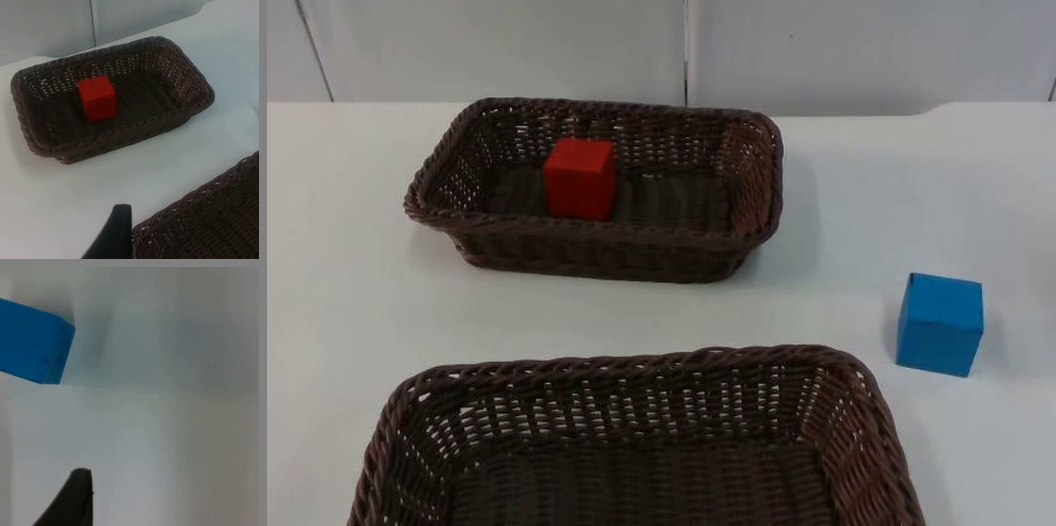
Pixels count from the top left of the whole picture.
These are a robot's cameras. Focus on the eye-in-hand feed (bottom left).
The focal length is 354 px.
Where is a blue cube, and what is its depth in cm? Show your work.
Pixel: (25, 341)
Endpoints: (16, 376), (36, 308)
Size in pixels = sqrt((36 - 16)^2 + (376 - 308)^2) = 71 px
Real size ≈ 4.7 cm
Distance from the camera = focal length * real size / size in pixels = 354 * 4.7 / 71 = 23.4 cm
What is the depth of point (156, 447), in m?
0.278
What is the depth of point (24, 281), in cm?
28.8
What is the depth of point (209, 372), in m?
0.271
